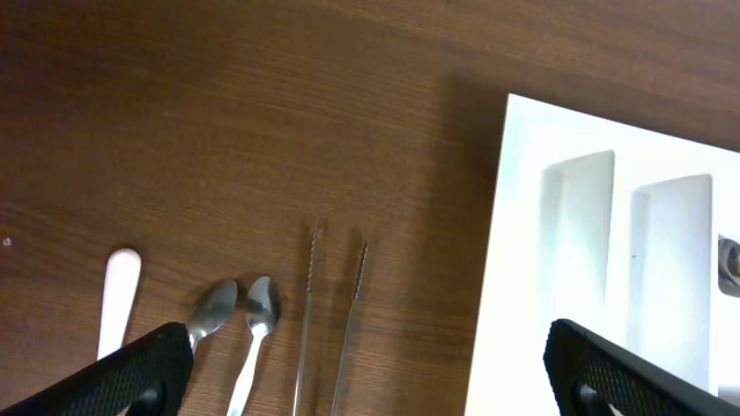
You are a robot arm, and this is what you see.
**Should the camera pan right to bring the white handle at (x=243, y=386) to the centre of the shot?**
No

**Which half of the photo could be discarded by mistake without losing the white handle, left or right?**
Right

